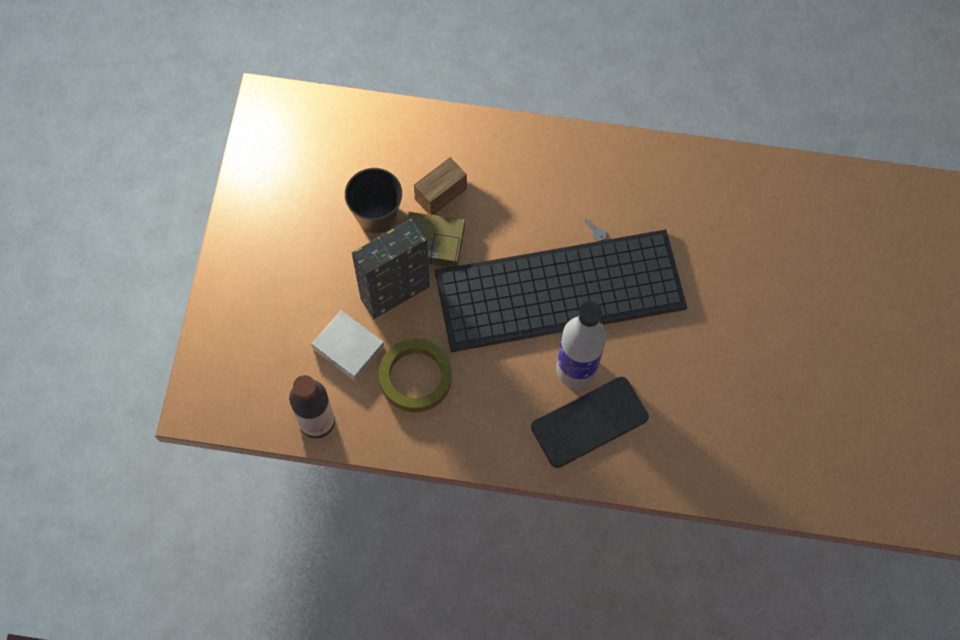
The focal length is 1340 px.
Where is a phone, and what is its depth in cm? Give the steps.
Location: (589, 422)
Endpoints: (541, 447), (637, 396)
Span in the image = sqrt((637 - 541)^2 + (447 - 396)^2) = 109 px
Physical span ≈ 16.0 cm
Distance from the camera = focal length * physical span / span in the image = 1340 * 16.0 / 109 = 196.7 cm
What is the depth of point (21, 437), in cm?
271.5
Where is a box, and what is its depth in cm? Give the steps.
Location: (348, 345)
Endpoints: (325, 328), (370, 362)
Span in the image = sqrt((370 - 325)^2 + (362 - 328)^2) = 56 px
Physical span ≈ 8.5 cm
Distance from the camera = focal length * physical span / span in the image = 1340 * 8.5 / 56 = 203.4 cm
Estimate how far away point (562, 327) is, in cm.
197.3
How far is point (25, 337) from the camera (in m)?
2.791
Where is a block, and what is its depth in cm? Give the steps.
Location: (440, 186)
Endpoints: (419, 203), (462, 169)
Span in the image = sqrt((462 - 419)^2 + (203 - 169)^2) = 55 px
Physical span ≈ 8.3 cm
Distance from the camera = focal length * physical span / span in the image = 1340 * 8.3 / 55 = 202.2 cm
